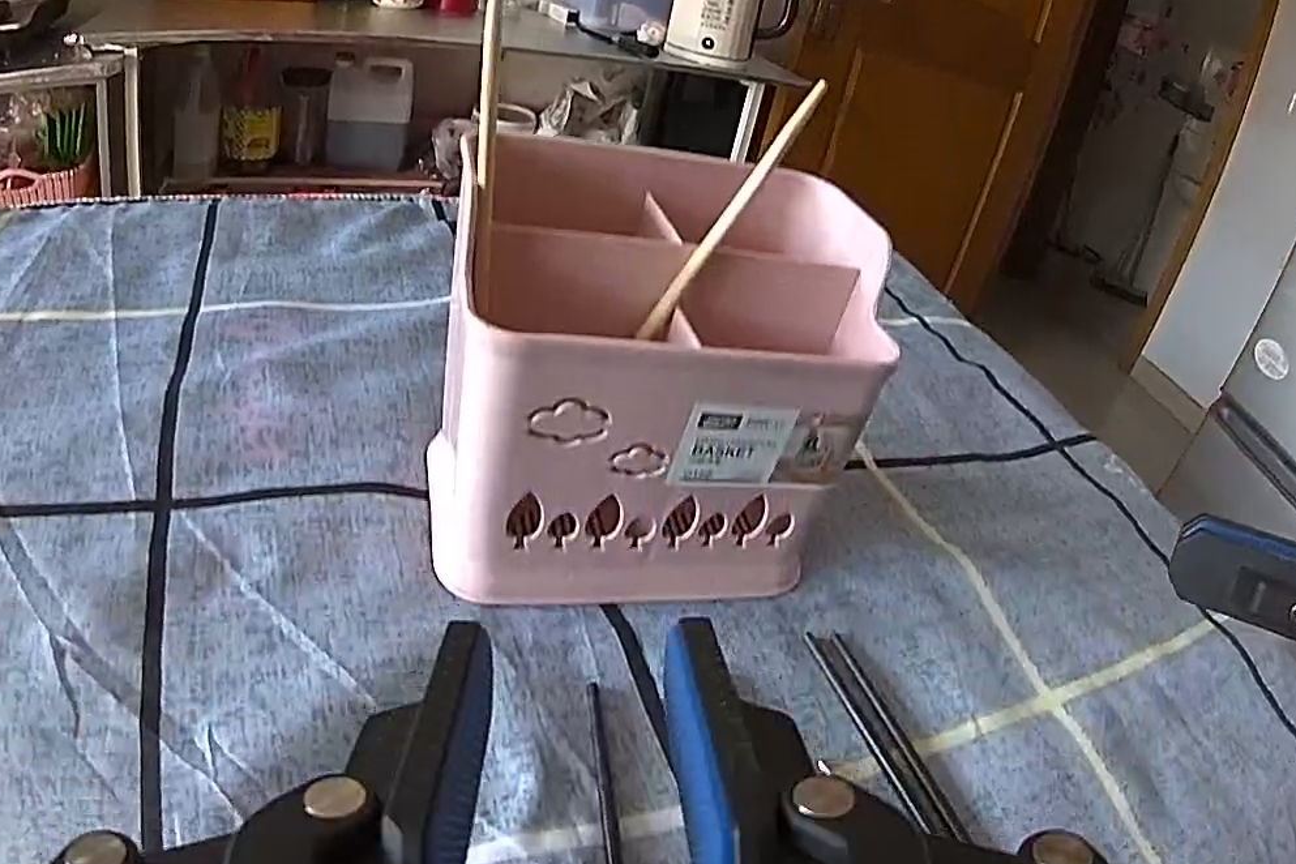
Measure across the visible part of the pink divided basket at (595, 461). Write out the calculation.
True span ≈ 17.0 cm
Opposite edges: (639, 600), (692, 155)
Span in pixels = √((692 − 639)² + (600 − 155)²) = 448 px
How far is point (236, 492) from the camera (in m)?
0.295
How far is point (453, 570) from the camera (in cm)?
28.4
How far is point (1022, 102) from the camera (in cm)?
154.2
